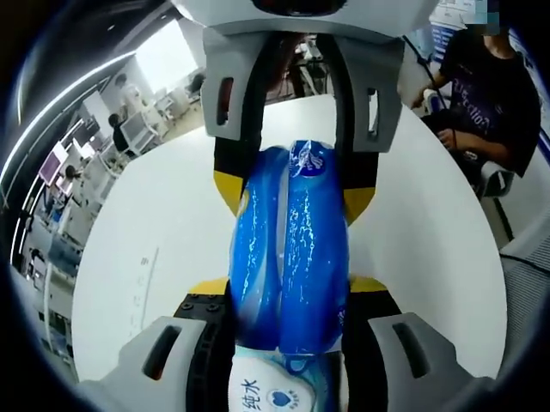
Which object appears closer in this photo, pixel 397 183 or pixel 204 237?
pixel 397 183

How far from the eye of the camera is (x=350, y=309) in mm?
70

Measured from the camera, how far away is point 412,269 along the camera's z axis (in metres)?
0.156

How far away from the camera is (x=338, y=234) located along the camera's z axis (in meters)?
0.089

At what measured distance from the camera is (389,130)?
0.076m

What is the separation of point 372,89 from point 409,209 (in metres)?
0.194

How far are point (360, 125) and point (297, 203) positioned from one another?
0.052 meters

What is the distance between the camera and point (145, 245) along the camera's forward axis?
28.8 cm

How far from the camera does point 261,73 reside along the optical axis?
7.5 centimetres

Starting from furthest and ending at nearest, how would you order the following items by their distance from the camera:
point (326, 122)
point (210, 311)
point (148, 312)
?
point (326, 122) → point (148, 312) → point (210, 311)

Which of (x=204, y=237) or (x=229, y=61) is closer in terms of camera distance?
(x=229, y=61)

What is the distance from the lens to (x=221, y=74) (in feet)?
0.232

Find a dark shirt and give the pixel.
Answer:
[490,94]

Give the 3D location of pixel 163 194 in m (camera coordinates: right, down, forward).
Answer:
(-0.287, -0.013, 0.372)

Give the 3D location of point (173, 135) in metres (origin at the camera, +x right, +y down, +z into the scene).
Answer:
(-2.139, -1.258, 2.935)

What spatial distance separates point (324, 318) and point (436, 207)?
0.228m

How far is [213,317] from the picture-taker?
0.061 metres

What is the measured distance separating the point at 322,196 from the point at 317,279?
0.043 m
